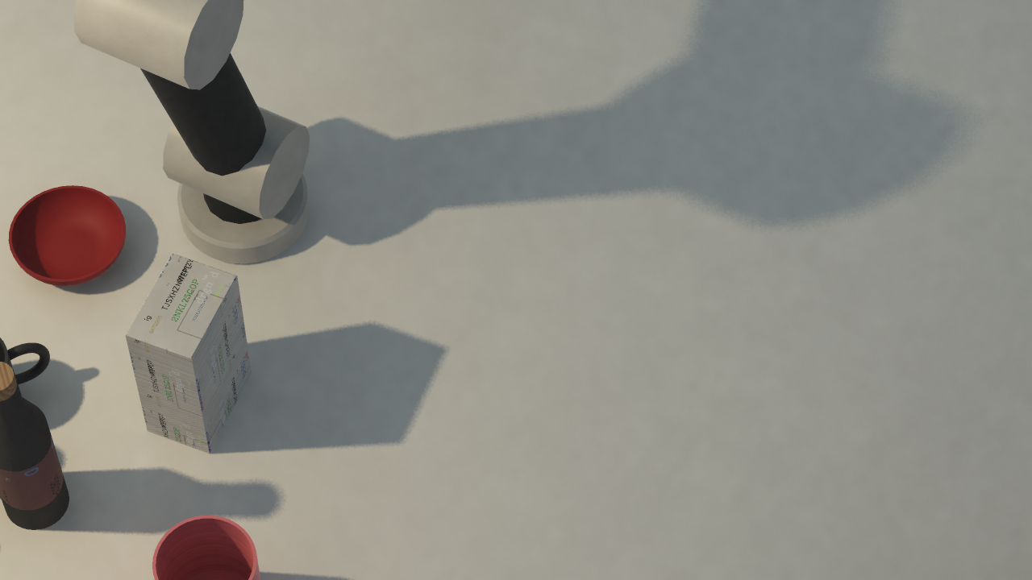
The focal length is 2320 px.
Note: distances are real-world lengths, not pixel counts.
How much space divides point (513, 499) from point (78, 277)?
0.480 meters

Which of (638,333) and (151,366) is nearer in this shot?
(151,366)

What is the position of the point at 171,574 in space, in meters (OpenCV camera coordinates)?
(-0.310, 0.257, 2.094)

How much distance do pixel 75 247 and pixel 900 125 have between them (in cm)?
86.1

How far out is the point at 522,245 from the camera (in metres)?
2.344

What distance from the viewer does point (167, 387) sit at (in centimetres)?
212.4

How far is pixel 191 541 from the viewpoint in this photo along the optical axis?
6.824ft

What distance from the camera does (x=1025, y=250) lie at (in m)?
2.353

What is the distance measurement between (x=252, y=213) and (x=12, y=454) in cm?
35.8

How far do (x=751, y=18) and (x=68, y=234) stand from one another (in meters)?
0.763

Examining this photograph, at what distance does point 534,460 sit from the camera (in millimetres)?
2212

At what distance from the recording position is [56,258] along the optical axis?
231.8cm

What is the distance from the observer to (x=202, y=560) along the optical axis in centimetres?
211.7

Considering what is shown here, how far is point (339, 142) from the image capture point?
7.898 ft

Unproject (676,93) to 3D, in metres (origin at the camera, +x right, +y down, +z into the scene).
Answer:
(0.169, -0.207, 2.451)

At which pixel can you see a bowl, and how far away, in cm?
(67, 235), 233.3 cm

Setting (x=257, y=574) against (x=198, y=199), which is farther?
(x=198, y=199)

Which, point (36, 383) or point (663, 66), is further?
point (663, 66)
